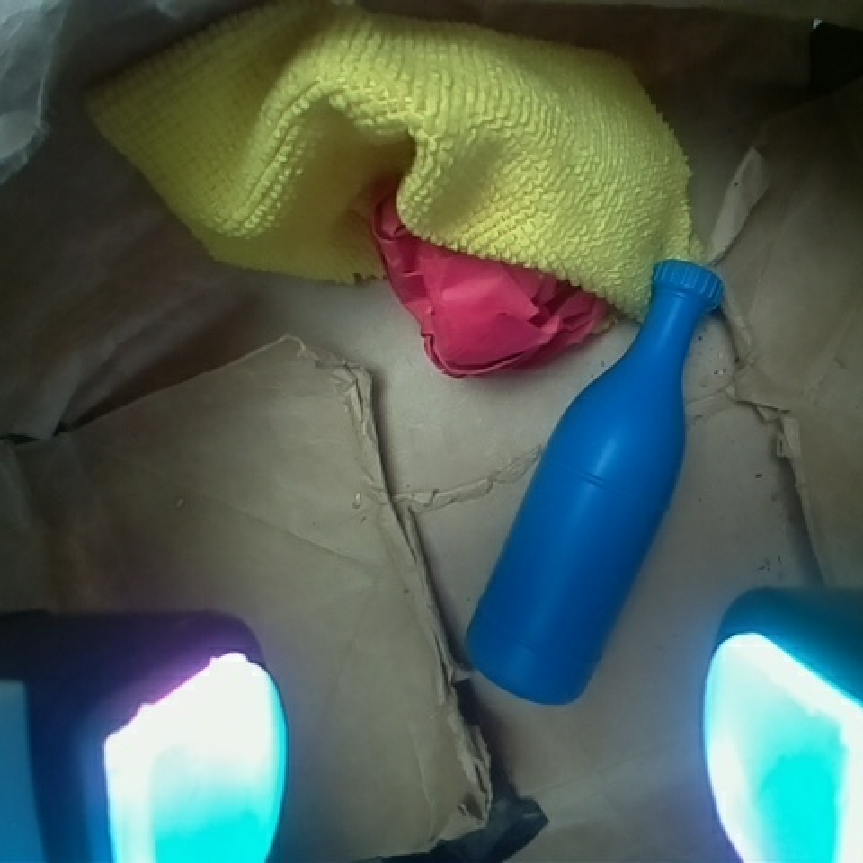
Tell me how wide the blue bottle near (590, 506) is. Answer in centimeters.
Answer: Approximately 3.4 cm.
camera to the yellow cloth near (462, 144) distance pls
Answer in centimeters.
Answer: The camera is 9.8 cm from the yellow cloth near (462, 144).
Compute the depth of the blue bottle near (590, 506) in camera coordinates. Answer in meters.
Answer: It's 0.146 m away.
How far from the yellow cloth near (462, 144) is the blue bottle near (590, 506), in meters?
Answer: Somewhere around 0.087 m.
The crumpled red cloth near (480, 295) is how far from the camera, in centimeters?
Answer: Estimated at 13.2 cm.
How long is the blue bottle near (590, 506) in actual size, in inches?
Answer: Somewhere around 4.6 in.
